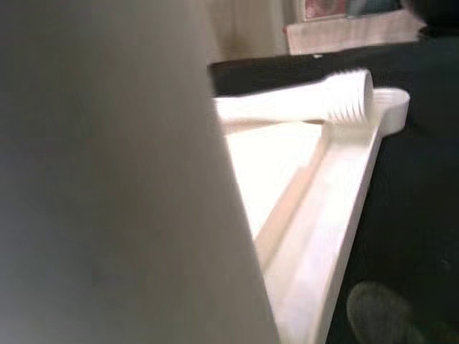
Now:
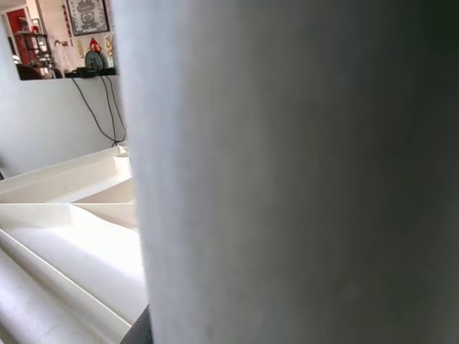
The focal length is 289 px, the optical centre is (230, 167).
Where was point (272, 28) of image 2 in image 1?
out of view
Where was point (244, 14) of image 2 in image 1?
out of view
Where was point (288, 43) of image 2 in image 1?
out of view
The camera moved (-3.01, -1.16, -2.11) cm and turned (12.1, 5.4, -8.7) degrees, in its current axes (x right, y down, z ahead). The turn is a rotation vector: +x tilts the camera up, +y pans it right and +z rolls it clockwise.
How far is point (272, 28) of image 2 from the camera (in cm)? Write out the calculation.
Match in image 1: out of view, so can't triangulate
Depth by eye ≈ 7.2 cm
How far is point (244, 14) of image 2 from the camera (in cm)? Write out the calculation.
Match in image 1: out of view, so can't triangulate
Depth by eye ≈ 7.2 cm
